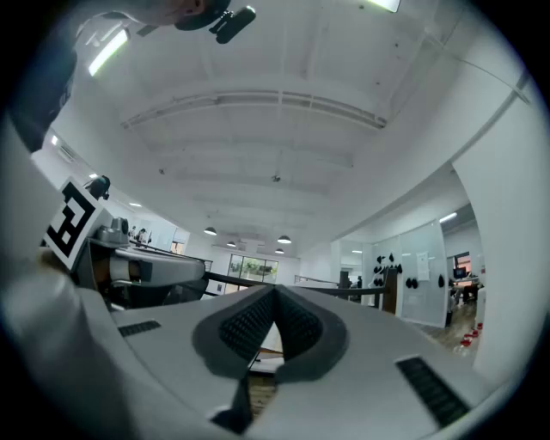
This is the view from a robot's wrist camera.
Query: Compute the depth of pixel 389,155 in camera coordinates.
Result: 1.51 meters
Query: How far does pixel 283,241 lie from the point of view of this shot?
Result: 4.96 meters
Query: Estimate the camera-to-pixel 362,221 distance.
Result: 2.22 meters
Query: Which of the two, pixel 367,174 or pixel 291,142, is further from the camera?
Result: Pixel 291,142
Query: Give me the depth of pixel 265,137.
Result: 2.55 meters
